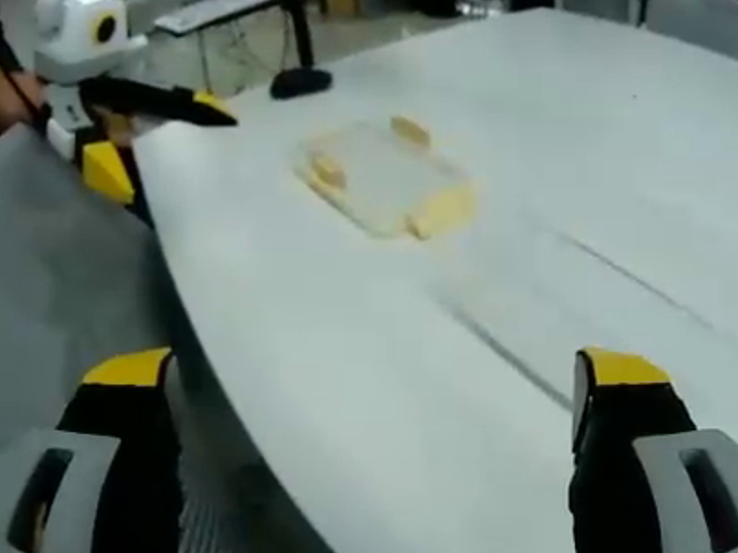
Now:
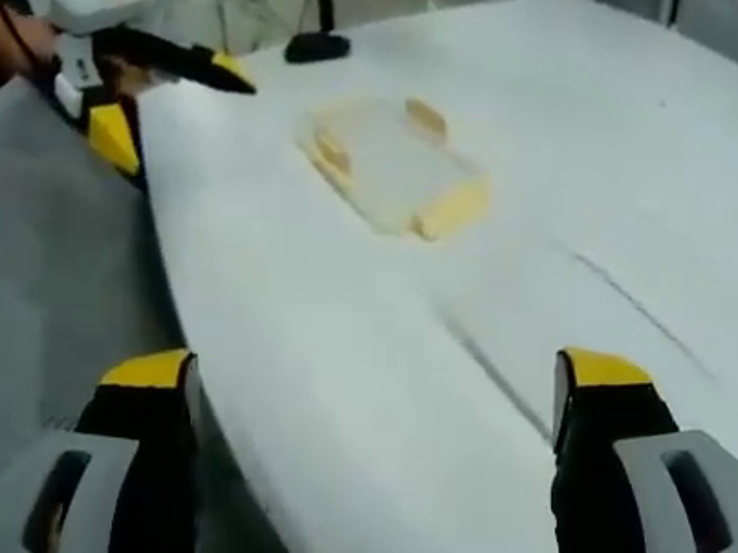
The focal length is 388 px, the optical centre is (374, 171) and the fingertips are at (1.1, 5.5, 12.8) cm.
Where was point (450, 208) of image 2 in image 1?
[440, 209]
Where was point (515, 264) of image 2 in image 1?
[509, 252]
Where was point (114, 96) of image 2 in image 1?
[105, 136]
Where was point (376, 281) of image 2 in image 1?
[378, 280]
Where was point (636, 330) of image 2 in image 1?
[636, 300]
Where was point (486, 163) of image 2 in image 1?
[471, 167]
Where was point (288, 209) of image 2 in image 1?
[288, 227]
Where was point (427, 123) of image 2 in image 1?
[411, 137]
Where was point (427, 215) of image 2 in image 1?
[419, 216]
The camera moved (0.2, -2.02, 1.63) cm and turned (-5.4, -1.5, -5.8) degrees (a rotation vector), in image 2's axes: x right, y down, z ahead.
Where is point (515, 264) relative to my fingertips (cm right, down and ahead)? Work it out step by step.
Same point in image 1: (509, 252)
Lens distortion: small
Corrected for the turn = (509, 252) rotated by (5.4, 1.5, 5.8) degrees = (511, 229)
Shift in y = 229 − 264 = -35 px
Pixels from centre = 229 − 171 = 58 px
Depth = (focal length × move down − pixels from centre × move ahead) / shift = (388 × (-2.02) − 58 × 1.63) / (-35) = (-783.76 − 94.54) / (-35) = -878.3 / (-35) = 25.1 cm
Right of the camera ≈ 9.8 cm
Down from the camera ≈ 6.5 cm
Offset = (right, down, depth) − fingertips = (9.8, 6.5, 25.1) − (1.1, 5.5, 12.8) = (8.7, 1.0, 12.3) cm
Between the fingers? no
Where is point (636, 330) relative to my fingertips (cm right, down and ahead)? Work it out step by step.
Same point in image 1: (636, 300)
Lens distortion: too large to triangulate
Estimated depth ≈ 18.9 cm
Right of the camera ≈ 16.6 cm
Down from the camera ≈ 10.1 cm
Offset = (right, down, depth) − fingertips = (16.6, 10.1, 18.9) − (1.1, 5.5, 12.8) = (15.5, 4.6, 6.1) cm
Between the fingers? no
